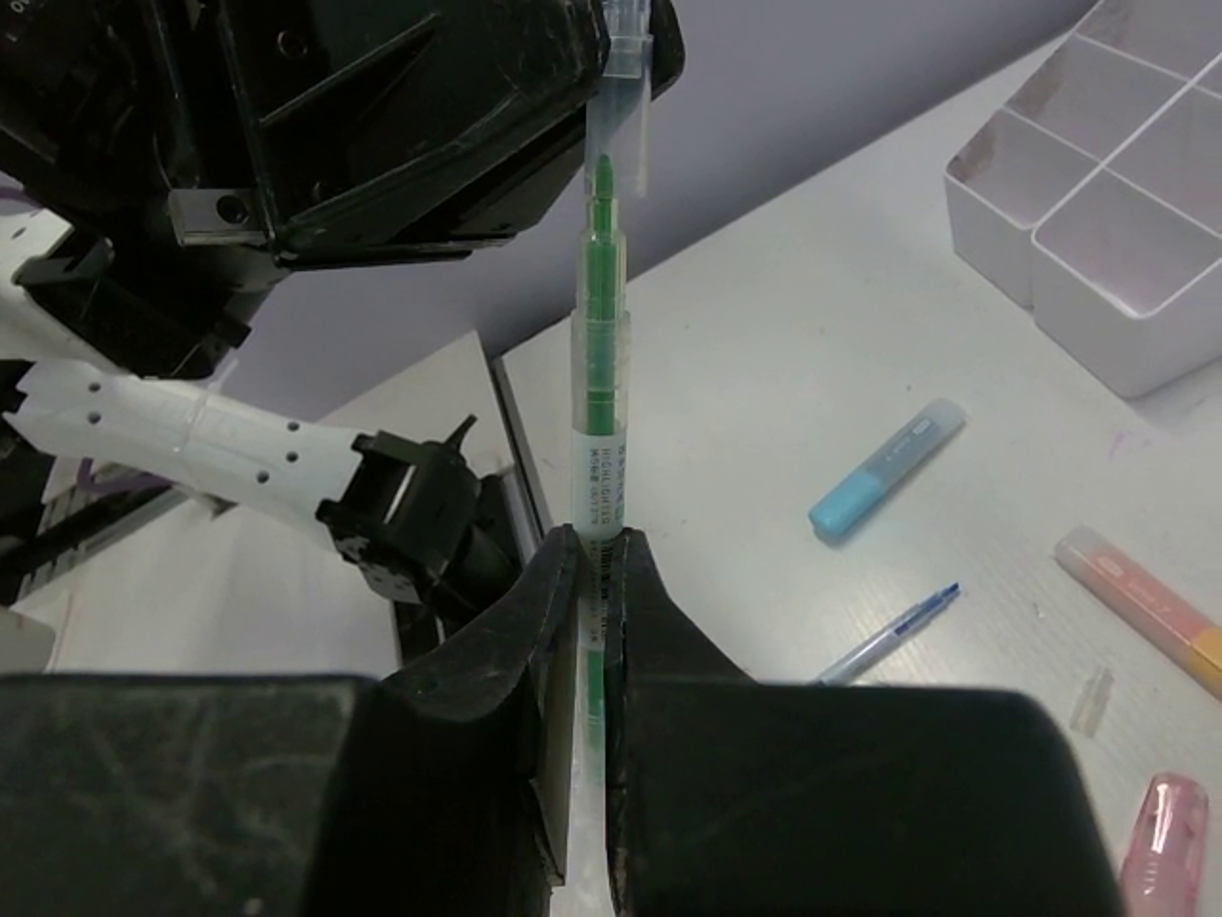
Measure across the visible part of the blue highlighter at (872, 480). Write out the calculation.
Real size ≈ 12.5 cm
Edge pixels: (815, 535), (954, 403)
Apparent size = √((954 − 815)² + (535 − 403)²) = 192 px
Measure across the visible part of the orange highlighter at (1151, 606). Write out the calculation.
Real size ≈ 2.5 cm
Edge pixels: (1134, 627), (1168, 588)
Apparent size = √((1168 − 1134)² + (627 − 588)²) = 52 px
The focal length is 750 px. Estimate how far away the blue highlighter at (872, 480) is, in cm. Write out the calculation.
Depth = focal length × real size / apparent size = 750 × 12.5 / 192 = 48.8 cm
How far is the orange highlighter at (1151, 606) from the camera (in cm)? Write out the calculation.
Depth = focal length × real size / apparent size = 750 × 2.5 / 52 = 36.1 cm
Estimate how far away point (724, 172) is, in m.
0.702
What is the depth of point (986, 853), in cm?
2.9
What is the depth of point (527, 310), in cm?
74.0
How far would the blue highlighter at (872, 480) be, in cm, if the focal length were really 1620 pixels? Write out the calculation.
Depth = focal length × real size / apparent size = 1620 × 12.5 / 192 = 105.5 cm
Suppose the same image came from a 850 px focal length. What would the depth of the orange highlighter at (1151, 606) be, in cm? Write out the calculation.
Depth = focal length × real size / apparent size = 850 × 2.5 / 52 = 40.9 cm
